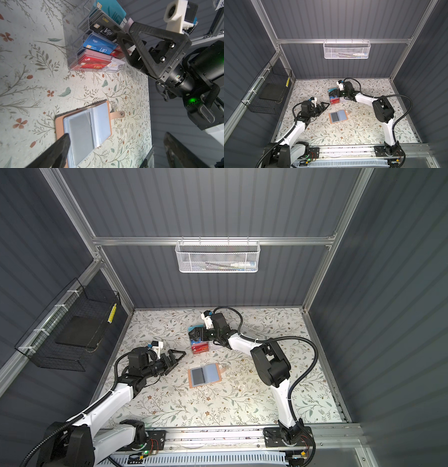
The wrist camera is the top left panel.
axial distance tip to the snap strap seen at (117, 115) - 175 millimetres
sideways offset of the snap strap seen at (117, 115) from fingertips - 8 millimetres to the right
